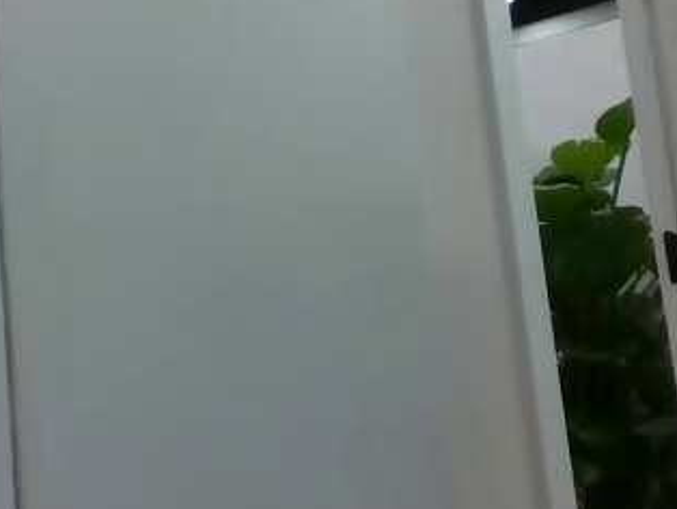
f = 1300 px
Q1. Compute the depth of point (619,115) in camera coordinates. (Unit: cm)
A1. Somewhere near 285.5 centimetres.

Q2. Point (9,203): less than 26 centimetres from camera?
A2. No.

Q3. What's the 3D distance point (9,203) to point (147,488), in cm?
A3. About 16.2 centimetres.

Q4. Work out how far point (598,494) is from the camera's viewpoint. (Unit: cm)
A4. It's about 284.3 centimetres away.

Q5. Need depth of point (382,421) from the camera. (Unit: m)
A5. Point (382,421) sits about 0.872 metres away.

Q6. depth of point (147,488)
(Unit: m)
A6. The depth is 0.649 metres.

